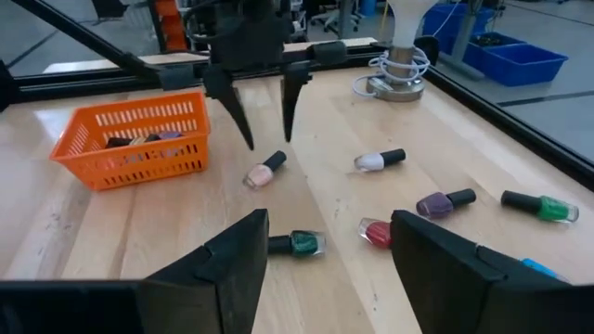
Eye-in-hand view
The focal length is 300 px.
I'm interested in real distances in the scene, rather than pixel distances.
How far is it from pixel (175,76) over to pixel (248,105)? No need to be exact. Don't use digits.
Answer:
Eight inches
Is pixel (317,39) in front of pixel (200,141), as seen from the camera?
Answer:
No
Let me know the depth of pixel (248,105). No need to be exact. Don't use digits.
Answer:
Nineteen inches
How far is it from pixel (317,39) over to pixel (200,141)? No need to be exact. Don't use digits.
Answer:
One hundred twenty-four inches
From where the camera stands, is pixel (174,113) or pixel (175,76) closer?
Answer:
Pixel (175,76)
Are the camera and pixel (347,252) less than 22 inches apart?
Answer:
Yes
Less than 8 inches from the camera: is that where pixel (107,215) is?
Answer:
No
